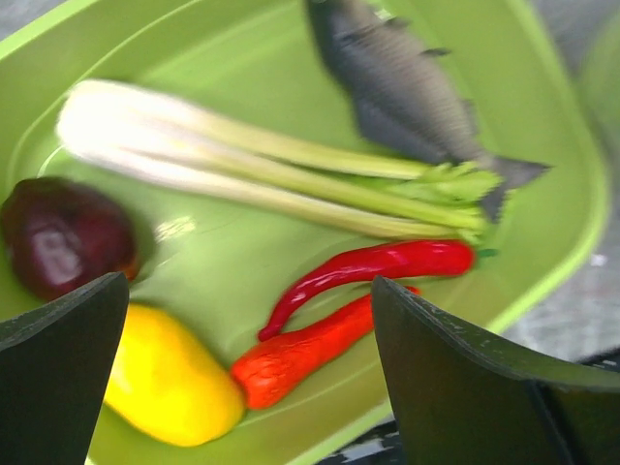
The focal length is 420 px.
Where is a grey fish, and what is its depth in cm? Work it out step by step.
Position in the image: (399, 82)
Endpoints: (371, 140), (441, 70)
Size in pixels = √((441 - 371)² + (140 - 70)²) = 99 px
True size ≈ 6.5 cm
Distance = focal length × true size / size in pixels = 420 × 6.5 / 99 = 27.6 cm
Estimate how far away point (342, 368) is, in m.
0.278
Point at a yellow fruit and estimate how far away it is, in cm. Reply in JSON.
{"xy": [167, 383], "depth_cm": 24.4}
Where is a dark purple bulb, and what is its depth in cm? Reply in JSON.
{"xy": [65, 235], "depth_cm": 22.3}
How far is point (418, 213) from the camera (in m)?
0.287
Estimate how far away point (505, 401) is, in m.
0.066
